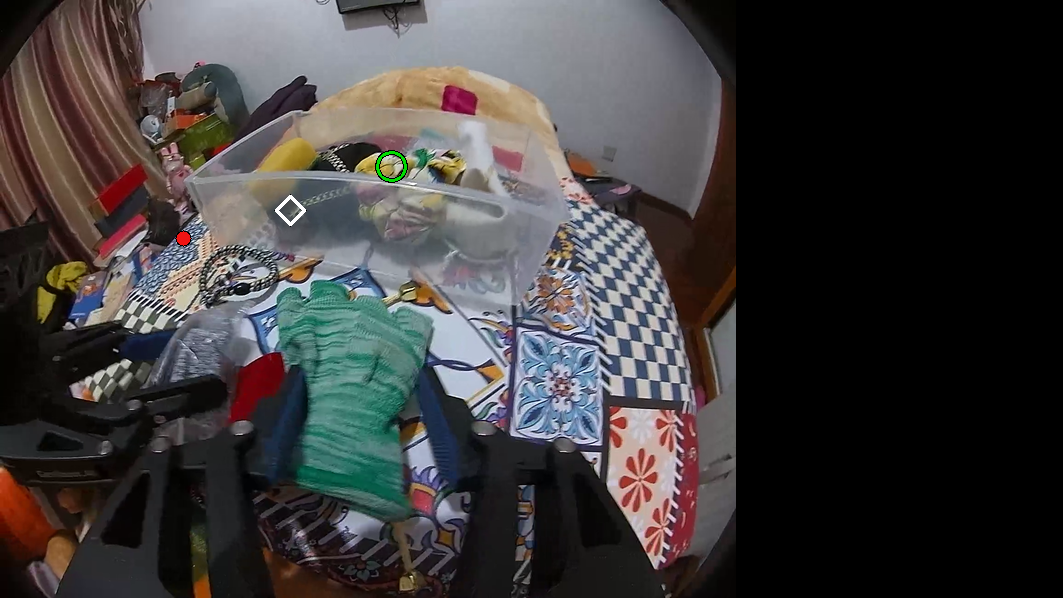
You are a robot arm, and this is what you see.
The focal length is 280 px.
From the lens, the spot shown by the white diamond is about 172 mm away.
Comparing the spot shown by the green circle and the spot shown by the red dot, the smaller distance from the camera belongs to the spot shown by the green circle.
